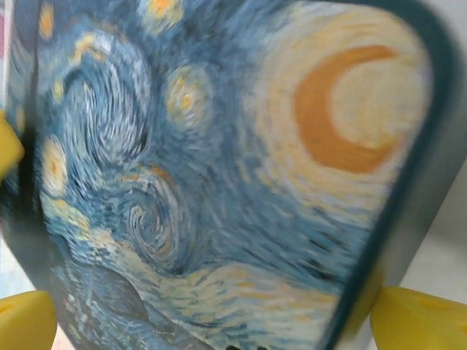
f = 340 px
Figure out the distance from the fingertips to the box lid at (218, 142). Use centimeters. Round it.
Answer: Around 5 cm
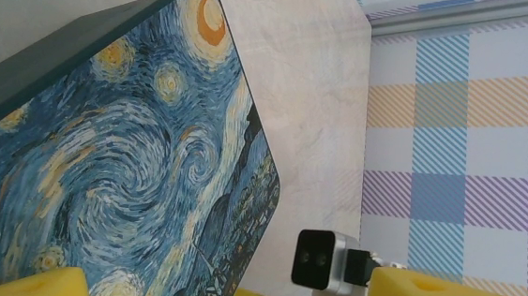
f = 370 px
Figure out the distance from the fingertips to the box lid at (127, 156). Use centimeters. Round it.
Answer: Around 5 cm
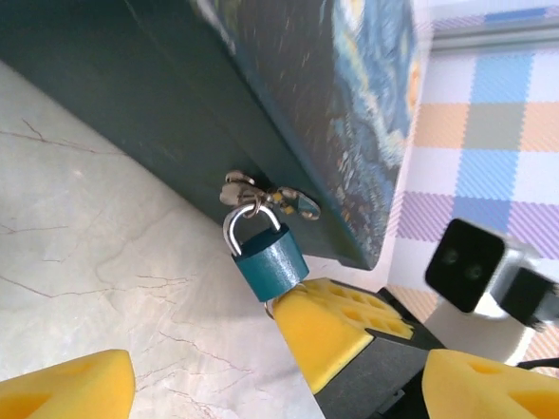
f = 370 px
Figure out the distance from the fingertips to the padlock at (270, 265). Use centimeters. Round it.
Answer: Around 5 cm
